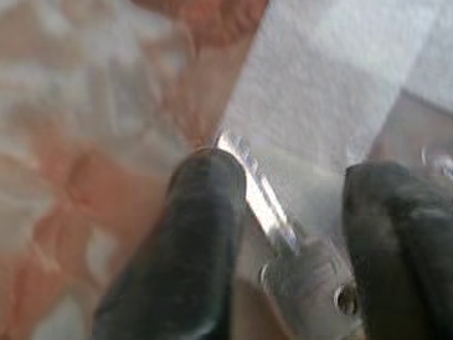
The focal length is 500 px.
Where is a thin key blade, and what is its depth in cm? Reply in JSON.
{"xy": [263, 201], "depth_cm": 11.7}
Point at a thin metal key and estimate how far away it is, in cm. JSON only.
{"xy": [307, 279], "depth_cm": 11.7}
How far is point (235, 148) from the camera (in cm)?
11.7
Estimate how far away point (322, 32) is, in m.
0.109
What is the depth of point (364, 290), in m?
0.097
